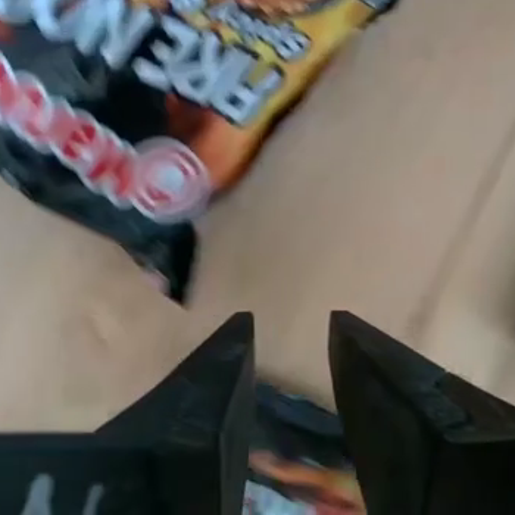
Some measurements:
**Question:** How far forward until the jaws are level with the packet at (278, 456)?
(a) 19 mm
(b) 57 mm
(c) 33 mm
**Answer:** (c)

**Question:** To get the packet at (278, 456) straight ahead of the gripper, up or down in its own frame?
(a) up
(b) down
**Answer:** (b)

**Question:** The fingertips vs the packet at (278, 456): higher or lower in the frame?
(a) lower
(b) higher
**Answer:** (b)

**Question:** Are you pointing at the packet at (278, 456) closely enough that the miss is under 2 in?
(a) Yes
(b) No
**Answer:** (b)

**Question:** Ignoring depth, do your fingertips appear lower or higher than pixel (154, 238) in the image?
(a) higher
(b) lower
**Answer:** (b)

